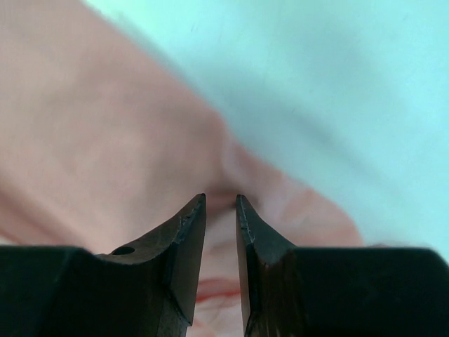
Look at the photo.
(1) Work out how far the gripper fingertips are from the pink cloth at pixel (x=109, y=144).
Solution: Approximately 6.3 centimetres.
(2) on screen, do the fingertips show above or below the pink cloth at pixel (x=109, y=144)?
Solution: Below.
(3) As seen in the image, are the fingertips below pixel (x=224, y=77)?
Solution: Yes.
